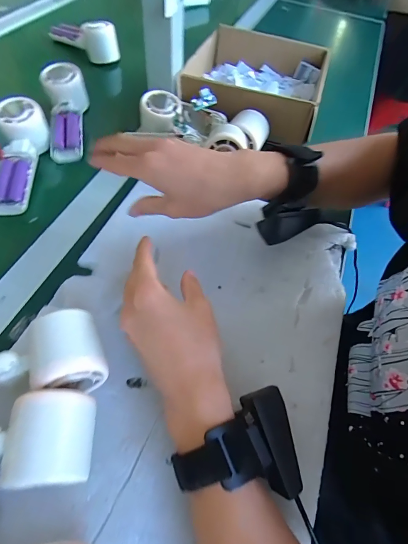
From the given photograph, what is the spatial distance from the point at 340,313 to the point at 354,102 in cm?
111.0

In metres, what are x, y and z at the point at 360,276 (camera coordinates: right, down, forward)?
(0.269, 0.008, 0.559)

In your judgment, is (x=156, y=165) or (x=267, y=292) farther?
(x=267, y=292)

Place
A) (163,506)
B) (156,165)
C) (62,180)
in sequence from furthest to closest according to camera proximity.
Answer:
1. (62,180)
2. (156,165)
3. (163,506)

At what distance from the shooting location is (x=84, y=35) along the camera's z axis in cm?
59.1

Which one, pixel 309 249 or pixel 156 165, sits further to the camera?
pixel 309 249

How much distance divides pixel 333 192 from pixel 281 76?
35.6cm

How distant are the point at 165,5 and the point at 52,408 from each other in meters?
0.446

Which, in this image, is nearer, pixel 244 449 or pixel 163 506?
pixel 244 449

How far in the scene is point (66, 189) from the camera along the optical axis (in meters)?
0.503

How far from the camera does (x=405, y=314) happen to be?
0.855 feet

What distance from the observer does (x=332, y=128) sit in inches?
49.09

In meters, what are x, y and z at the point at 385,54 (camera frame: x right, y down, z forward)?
(0.583, -0.699, 1.046)

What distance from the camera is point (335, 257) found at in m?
0.384

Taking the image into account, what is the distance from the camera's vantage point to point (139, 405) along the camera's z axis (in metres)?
0.275

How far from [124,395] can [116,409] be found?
1.2 cm

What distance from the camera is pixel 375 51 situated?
0.988 metres

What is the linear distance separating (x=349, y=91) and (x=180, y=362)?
1218 millimetres

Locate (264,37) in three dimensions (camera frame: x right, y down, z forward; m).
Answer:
(0.105, -0.406, 0.564)

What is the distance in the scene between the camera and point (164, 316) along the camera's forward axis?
241 mm

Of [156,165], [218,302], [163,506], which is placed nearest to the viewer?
[163,506]

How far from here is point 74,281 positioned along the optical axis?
1.094 ft

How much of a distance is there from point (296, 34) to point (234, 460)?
132.0cm
